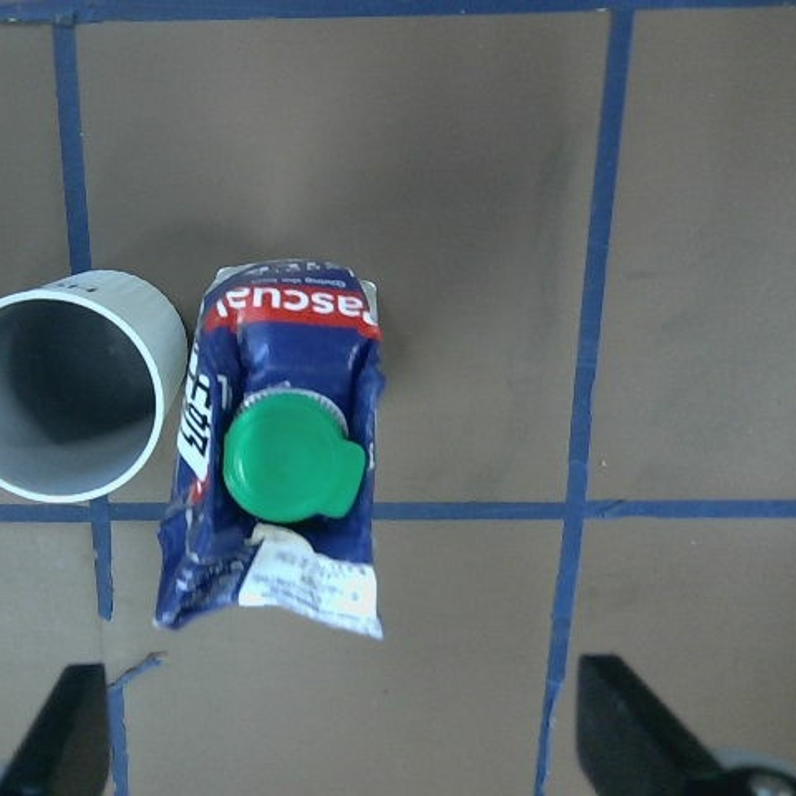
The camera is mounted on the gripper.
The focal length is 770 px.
what sideways move puts the gripper in line with the mug @ (62, 377)? I need it in m.
Answer:
left 0.120 metres
remaining gripper advance to the mug @ (62, 377)? I need it in m.
Answer:
0.223 metres
